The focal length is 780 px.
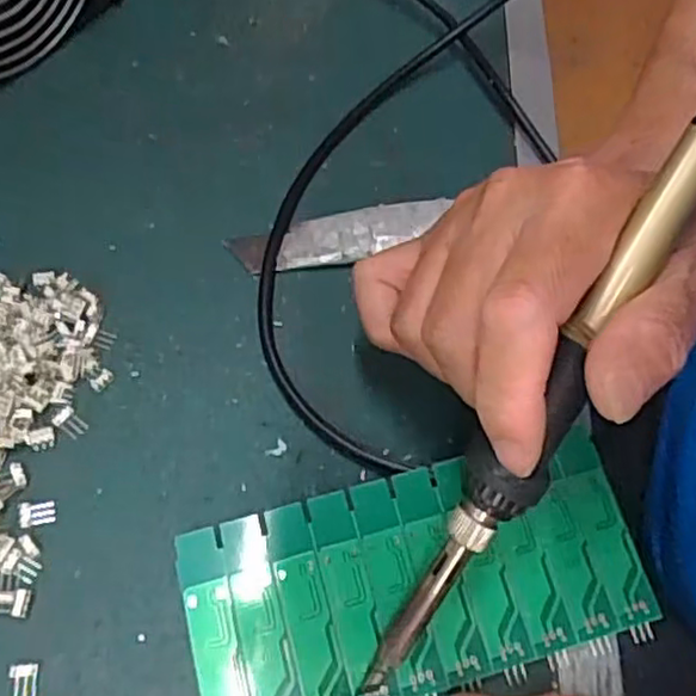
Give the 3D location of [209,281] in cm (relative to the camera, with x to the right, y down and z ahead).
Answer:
(-5.4, -2.6, 30.4)

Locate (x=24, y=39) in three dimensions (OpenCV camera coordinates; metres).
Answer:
(-0.141, -0.134, 0.332)

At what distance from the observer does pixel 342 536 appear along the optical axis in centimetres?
25.0

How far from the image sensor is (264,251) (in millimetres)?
308

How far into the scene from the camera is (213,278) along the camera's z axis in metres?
0.30

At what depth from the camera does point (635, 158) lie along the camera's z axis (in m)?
0.27

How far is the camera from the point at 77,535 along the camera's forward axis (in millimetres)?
259

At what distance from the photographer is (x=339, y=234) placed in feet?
1.01

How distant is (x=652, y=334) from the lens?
0.19 metres

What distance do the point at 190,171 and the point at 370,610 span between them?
19.0cm

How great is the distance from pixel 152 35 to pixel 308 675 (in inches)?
11.21

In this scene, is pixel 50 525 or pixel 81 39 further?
pixel 81 39

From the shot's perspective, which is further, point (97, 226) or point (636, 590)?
point (97, 226)

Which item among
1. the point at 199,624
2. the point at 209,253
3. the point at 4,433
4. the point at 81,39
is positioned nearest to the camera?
the point at 199,624

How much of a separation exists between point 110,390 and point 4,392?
3.5cm

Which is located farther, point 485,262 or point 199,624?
point 199,624

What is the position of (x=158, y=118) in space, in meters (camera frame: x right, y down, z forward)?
(-0.084, -0.101, 0.337)

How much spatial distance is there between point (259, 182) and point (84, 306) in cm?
8.9

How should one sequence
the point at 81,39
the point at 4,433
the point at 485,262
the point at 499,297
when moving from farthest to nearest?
1. the point at 81,39
2. the point at 4,433
3. the point at 485,262
4. the point at 499,297

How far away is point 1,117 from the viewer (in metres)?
0.33

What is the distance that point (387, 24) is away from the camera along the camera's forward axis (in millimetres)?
374

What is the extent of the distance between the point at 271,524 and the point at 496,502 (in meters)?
0.07

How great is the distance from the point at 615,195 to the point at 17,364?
8.07 inches
